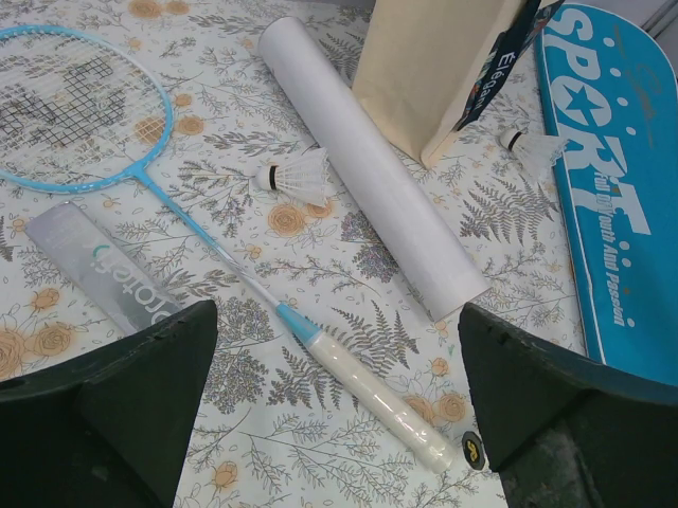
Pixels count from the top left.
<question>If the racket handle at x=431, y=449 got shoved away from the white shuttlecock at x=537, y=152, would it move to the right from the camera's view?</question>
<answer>no</answer>
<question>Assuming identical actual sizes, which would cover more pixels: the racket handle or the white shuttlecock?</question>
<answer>the racket handle</answer>
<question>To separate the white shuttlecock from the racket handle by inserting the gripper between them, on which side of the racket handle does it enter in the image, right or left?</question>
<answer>right</answer>
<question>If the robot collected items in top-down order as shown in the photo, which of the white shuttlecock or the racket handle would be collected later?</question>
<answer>the racket handle</answer>
